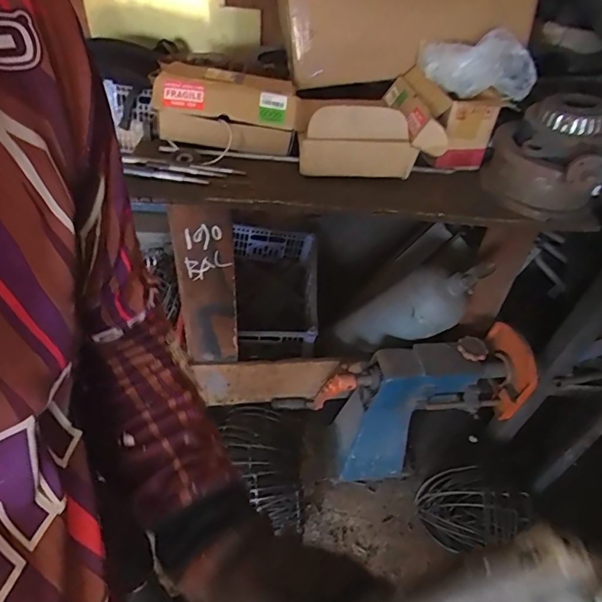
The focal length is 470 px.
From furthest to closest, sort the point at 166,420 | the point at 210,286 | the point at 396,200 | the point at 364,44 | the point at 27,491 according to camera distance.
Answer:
the point at 364,44 > the point at 210,286 > the point at 396,200 > the point at 166,420 > the point at 27,491

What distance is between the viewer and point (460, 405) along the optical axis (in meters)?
1.163

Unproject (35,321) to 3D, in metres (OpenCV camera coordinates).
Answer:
(-0.116, 0.009, 0.206)

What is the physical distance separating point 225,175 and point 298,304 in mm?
694

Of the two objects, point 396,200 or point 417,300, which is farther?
point 417,300

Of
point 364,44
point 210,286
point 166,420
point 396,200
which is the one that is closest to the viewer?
point 166,420

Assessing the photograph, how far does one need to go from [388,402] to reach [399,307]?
0.231 m

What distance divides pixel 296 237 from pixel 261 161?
689mm

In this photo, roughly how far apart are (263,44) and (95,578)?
1.723 m

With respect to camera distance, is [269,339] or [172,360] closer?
[172,360]

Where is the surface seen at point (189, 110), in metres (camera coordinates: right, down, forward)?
(-0.218, -0.372, 0.920)

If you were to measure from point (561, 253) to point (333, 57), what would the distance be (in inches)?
34.29

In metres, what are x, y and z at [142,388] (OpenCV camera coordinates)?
(-0.114, 0.063, 0.338)

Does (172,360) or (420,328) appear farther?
(420,328)

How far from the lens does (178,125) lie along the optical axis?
3.074 feet

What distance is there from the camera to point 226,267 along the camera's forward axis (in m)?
0.995

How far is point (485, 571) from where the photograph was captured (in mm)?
211

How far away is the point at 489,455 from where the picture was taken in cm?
145.3

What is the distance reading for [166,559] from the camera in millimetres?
318

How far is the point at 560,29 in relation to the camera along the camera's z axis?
151.5cm

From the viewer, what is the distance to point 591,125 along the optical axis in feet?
2.932

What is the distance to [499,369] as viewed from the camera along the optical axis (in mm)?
1179

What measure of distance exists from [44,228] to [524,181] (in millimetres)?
971
